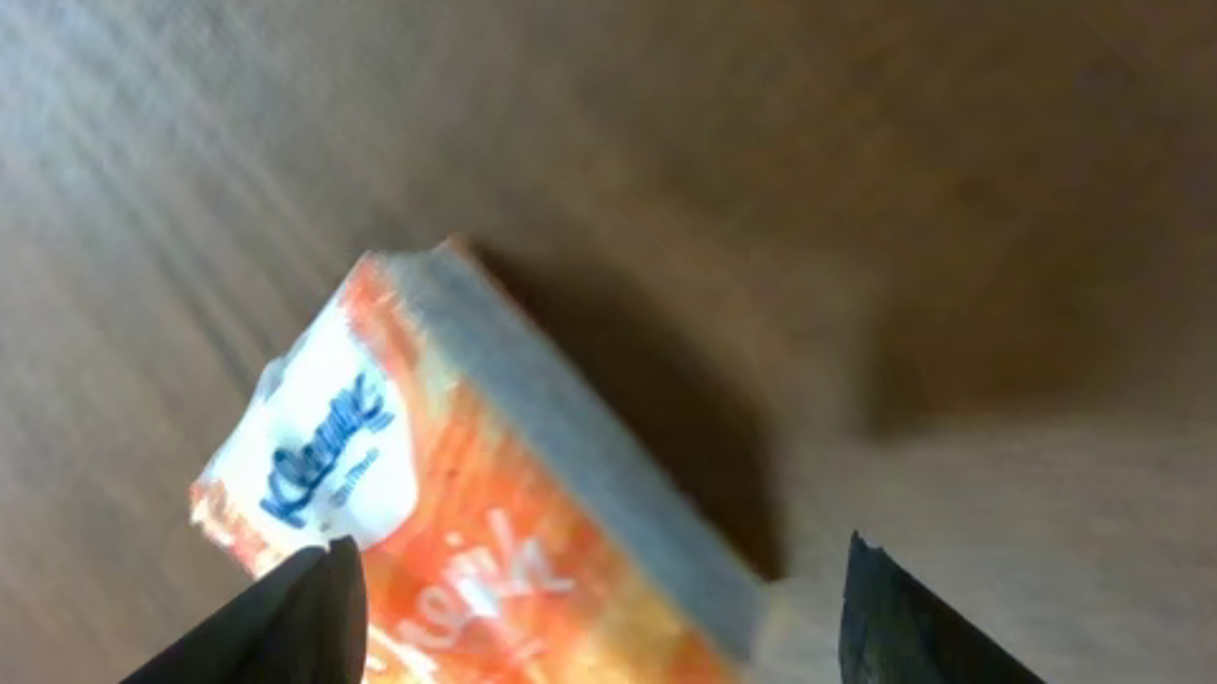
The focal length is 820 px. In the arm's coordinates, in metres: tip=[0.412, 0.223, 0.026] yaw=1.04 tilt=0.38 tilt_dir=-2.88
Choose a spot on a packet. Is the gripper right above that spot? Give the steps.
Packet: at (427, 442)
Going straight down, the gripper lands at: (590, 579)
Gap right in the image ≈ -0.022 m
Gap up in the image ≈ 0.015 m
Image right, in the arm's axes = (cos(yaw), sin(yaw)) = (cos(1.04), sin(1.04)) = (0.506, 0.862)
Image up, in the arm's axes = (-sin(yaw), cos(yaw)) = (-0.862, 0.506)
Move = gap right × image right + gap up × image up = -0.022 × (0.506, 0.862) + 0.015 × (-0.862, 0.506) = (-0.024, -0.011) m
Target = tip + move = (0.412, 0.223) + (-0.024, -0.011) = (0.388, 0.212) m
Length of the move = √((-0.024)² + (-0.011)²) = 0.026 m
Lined up (within 0.02 m)? 0.026 ≥ 0.02, so no
